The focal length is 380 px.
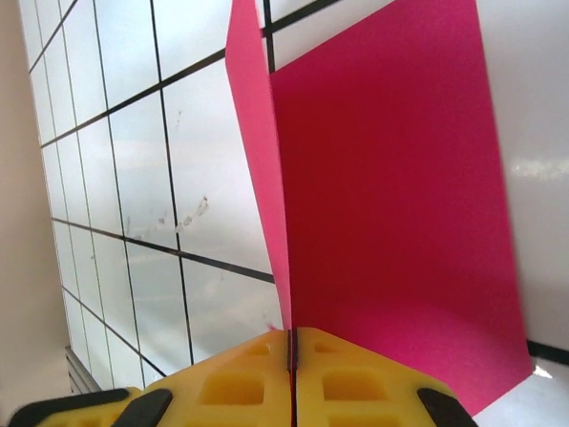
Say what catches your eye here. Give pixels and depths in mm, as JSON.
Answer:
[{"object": "paper", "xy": [390, 189], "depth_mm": 111}]

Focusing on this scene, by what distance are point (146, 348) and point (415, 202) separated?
0.272 metres

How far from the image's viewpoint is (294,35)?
134 millimetres

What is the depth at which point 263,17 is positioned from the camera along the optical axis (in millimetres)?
144

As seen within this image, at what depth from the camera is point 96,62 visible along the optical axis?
29.7cm

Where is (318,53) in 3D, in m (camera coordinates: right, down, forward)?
(0.011, -0.053, 0.125)

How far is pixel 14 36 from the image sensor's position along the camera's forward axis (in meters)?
0.518

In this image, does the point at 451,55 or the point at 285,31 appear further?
the point at 285,31

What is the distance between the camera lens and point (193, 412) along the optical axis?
5.8 cm

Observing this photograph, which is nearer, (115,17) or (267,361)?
(267,361)

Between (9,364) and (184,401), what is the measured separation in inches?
25.02

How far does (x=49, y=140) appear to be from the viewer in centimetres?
47.8

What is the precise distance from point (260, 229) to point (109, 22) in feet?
0.684

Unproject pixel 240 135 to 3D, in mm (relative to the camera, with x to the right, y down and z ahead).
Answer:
(-20, -34, 166)

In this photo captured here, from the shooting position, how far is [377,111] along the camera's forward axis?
0.111 m

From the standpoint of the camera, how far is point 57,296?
0.563m

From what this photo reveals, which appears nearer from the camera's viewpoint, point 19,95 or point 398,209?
point 398,209

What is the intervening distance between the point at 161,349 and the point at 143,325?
33mm
